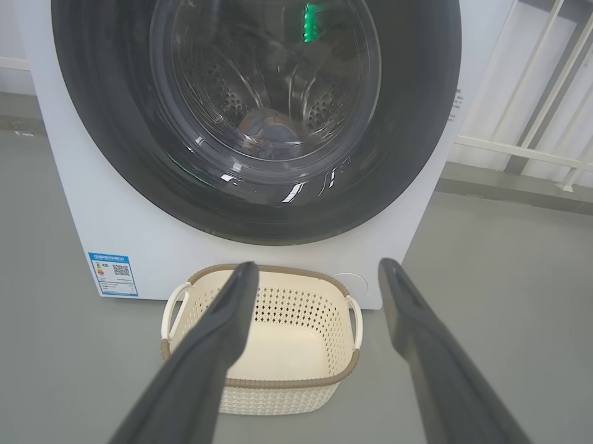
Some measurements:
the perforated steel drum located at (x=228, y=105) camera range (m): 0.45
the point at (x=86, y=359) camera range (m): 0.53
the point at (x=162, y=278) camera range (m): 0.59
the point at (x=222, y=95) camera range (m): 0.44
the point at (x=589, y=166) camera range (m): 1.26
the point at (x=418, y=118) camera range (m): 0.38
